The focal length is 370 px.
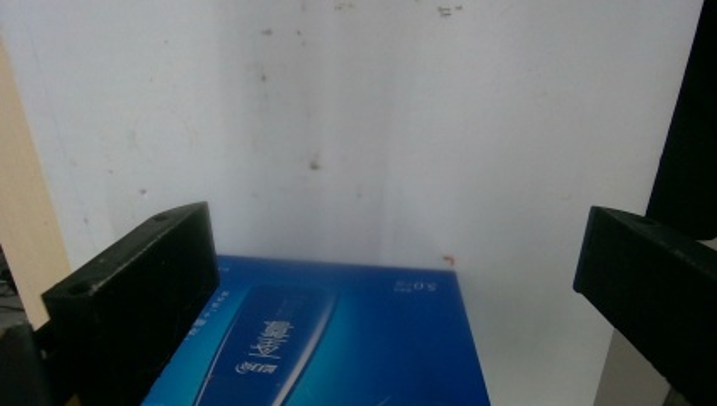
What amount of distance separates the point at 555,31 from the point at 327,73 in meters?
0.159

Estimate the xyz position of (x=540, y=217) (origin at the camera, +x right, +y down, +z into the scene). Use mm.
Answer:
(143, 11, 288)

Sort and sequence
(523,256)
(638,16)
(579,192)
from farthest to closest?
(523,256), (579,192), (638,16)

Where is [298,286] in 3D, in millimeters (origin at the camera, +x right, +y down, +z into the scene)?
(-46, 64, 281)

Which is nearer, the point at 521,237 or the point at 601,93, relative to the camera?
the point at 601,93

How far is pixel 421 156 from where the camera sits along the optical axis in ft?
0.924

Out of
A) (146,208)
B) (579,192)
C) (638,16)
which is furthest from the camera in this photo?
(146,208)

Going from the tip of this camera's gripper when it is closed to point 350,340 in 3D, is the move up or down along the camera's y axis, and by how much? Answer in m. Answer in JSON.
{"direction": "down", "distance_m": 0.076}

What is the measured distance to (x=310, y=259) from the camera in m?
0.321

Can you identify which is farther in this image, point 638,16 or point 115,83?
point 115,83

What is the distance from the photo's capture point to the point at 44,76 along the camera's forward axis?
0.958 ft

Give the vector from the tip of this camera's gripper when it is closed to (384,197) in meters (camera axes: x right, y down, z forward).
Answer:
(0.011, -0.013, 0.182)

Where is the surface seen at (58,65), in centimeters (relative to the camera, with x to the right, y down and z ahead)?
(-23.7, -10.9, 28.8)

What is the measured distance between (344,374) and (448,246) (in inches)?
5.75

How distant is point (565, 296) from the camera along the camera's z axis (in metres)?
0.308

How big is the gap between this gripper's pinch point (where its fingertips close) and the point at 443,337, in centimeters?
14.5

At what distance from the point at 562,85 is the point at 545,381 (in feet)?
0.864

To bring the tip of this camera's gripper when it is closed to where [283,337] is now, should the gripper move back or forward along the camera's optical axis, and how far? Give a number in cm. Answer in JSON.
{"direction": "forward", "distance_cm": 11.1}

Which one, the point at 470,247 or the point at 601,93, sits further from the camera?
the point at 470,247

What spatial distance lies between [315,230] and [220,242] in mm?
88

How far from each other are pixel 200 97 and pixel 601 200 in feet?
1.047

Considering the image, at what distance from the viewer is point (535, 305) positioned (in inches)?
12.34

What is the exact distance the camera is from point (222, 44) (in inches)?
10.63

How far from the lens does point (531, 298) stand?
0.312 meters

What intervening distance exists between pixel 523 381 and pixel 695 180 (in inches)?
8.64

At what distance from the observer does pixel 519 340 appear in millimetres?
327

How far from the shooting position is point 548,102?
0.260 m
